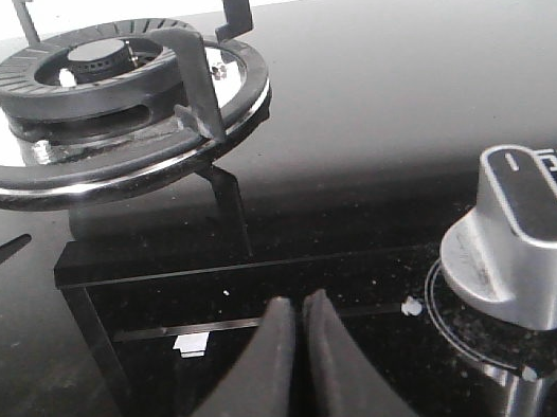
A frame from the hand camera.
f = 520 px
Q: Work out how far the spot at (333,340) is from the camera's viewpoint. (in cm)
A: Around 9.3 cm
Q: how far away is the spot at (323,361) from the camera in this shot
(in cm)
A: Around 8.6 cm
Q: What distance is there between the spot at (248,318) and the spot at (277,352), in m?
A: Around 0.102 m
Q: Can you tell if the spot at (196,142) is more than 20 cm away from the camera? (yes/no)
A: Yes
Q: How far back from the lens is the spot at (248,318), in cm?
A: Around 18.9 cm
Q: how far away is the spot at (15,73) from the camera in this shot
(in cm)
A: Around 35.8 cm
